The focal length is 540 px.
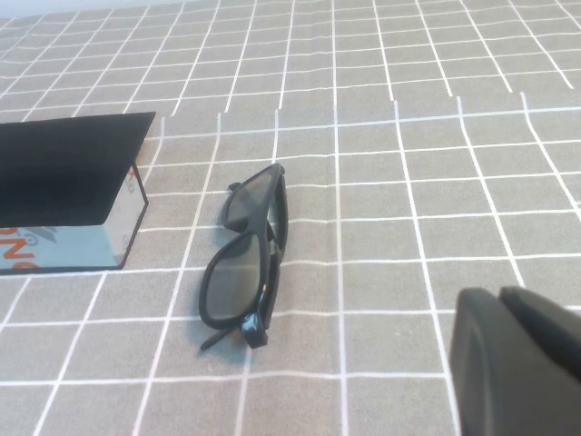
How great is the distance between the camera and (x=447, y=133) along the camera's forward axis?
0.430m

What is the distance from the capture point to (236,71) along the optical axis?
1.826ft

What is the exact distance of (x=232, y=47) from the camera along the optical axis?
605 millimetres

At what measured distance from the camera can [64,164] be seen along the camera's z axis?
14.68 inches

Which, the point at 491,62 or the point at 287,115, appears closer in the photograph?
the point at 287,115

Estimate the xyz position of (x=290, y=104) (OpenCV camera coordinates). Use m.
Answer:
(0.007, -0.107, 0.492)

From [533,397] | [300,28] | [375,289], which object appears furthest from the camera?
[300,28]

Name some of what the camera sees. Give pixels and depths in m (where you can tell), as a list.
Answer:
- case (64, 182): 0.358 m
- glasses (246, 263)

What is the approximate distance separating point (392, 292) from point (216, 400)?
113mm

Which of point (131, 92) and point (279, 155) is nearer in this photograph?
point (279, 155)

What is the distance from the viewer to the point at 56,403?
0.892ft

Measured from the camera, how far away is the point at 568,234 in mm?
331

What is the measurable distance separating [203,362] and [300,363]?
0.165 feet

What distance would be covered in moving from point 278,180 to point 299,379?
0.139 metres

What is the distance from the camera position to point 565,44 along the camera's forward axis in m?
0.533

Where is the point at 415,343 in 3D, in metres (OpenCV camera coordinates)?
(0.068, 0.061, 0.279)

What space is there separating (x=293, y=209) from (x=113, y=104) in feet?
0.815

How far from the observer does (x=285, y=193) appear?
0.373 metres
